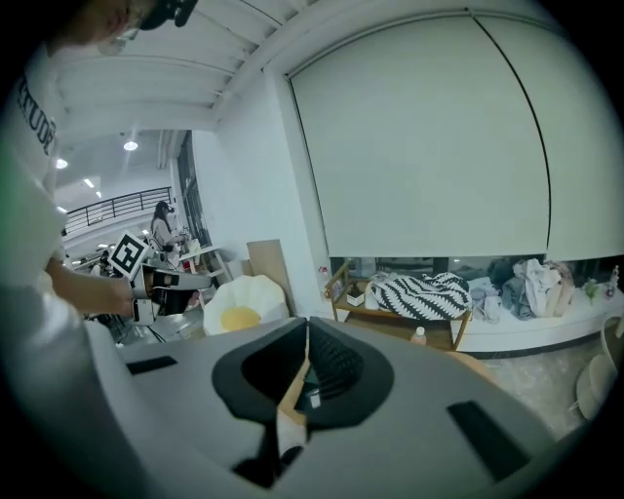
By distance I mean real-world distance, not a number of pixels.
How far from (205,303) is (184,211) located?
5025mm

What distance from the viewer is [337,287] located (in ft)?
3.985

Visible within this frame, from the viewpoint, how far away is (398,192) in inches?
33.66

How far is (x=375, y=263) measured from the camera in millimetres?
1658

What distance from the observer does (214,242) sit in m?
2.562

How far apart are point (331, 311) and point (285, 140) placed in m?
1.477

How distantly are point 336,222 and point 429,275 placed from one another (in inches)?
30.38

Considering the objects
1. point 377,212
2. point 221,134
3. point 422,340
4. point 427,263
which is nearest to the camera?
point 422,340

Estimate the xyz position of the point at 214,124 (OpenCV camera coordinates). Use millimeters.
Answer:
(-1312, -1668, 1438)

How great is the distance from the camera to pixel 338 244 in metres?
1.253

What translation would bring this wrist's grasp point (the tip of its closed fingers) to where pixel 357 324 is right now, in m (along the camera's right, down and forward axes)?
(0.314, 0.456, 0.773)

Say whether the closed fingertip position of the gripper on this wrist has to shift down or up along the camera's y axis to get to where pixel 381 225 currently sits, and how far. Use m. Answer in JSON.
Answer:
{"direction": "up", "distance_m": 0.205}

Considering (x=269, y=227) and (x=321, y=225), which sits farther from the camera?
(x=269, y=227)

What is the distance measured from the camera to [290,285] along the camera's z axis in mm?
1485

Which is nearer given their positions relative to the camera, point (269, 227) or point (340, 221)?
point (340, 221)

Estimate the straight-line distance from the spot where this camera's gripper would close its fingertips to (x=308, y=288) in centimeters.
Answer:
127.6

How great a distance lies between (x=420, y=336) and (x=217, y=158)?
2.655 meters

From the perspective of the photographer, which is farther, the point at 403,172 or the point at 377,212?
the point at 377,212

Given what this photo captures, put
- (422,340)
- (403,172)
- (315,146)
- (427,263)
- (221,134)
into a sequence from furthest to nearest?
(221,134) > (427,263) > (315,146) > (403,172) > (422,340)

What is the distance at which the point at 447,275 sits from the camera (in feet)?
1.944

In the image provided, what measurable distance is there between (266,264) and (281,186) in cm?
86.1

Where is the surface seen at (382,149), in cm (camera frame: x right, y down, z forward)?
(47.9, -64.5, 81.6)

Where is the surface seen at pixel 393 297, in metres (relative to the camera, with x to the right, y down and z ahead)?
(0.379, 0.234, 0.602)

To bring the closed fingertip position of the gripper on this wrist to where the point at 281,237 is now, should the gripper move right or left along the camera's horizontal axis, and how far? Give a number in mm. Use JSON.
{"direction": "left", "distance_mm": 264}

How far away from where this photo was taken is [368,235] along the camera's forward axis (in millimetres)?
1075

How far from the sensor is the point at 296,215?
115.5cm

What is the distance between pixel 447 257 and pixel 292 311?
1.531 metres
